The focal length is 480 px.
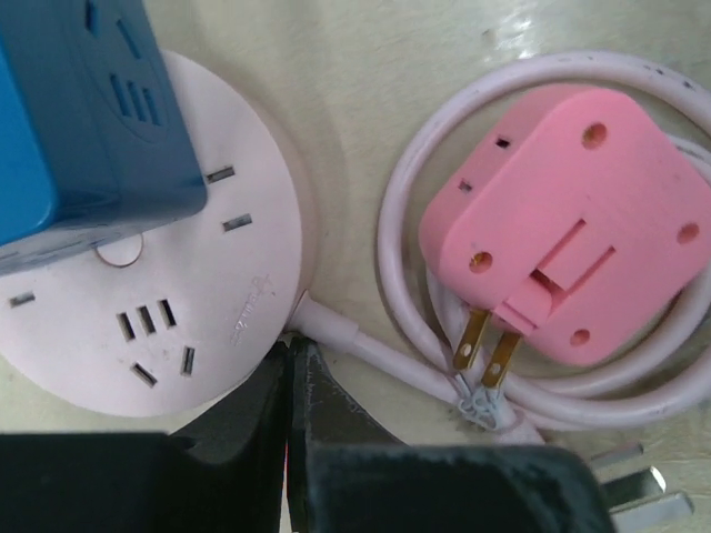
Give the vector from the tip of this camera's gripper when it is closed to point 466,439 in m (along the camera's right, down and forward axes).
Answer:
(0.054, 0.030, 0.009)

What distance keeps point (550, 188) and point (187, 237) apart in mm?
89

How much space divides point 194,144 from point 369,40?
6.0cm

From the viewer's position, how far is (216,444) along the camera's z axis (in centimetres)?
7.1

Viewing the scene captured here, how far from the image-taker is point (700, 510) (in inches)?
6.16

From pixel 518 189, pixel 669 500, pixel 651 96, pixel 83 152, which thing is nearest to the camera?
pixel 83 152

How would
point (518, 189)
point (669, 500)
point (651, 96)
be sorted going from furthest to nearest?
point (669, 500) > point (651, 96) > point (518, 189)

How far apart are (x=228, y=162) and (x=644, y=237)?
0.101m

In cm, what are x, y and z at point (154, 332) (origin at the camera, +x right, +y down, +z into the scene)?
(-5.4, 1.8, 12.5)

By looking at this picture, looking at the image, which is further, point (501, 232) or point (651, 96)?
point (651, 96)

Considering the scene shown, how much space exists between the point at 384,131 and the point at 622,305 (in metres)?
0.079

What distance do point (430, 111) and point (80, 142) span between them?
99 millimetres

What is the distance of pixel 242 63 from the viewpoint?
14.1 centimetres

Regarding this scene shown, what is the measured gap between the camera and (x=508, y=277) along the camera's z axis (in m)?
0.116

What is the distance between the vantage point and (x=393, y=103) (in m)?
0.142

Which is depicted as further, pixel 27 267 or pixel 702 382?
pixel 702 382

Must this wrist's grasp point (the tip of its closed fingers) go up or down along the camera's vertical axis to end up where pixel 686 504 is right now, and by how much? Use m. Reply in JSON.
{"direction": "down", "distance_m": 0.050}

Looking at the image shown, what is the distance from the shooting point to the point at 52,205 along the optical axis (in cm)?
6.2

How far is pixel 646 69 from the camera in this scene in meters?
0.131

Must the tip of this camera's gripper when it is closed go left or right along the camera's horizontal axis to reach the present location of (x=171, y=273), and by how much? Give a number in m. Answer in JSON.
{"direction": "left", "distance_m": 0.030}

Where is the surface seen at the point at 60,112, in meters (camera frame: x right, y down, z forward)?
(-0.044, -0.023, 0.068)

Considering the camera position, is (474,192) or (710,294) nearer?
(474,192)

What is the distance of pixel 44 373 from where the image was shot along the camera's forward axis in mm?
128

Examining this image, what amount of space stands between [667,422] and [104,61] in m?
0.180

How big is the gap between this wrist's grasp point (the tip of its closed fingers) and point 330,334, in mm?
12

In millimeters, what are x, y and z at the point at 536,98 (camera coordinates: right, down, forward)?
(43, -41, 118)

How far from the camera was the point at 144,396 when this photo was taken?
12.7 centimetres
